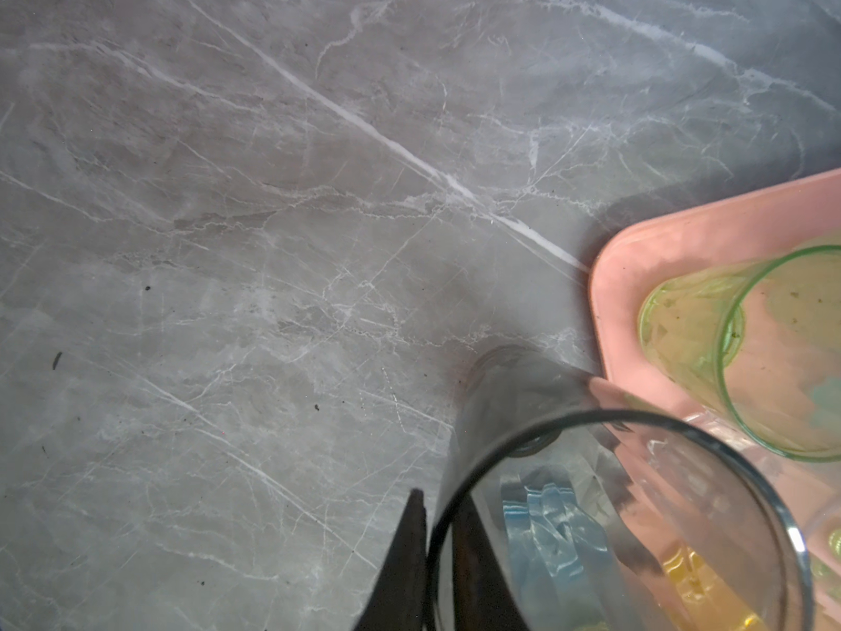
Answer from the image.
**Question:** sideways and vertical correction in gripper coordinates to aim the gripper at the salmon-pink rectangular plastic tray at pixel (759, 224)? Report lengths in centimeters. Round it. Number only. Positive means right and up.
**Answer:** (18, 4)

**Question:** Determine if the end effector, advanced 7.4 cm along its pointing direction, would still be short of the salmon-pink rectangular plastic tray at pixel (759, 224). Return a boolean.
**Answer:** True

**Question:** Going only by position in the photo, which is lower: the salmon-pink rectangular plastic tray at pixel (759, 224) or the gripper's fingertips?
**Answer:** The gripper's fingertips

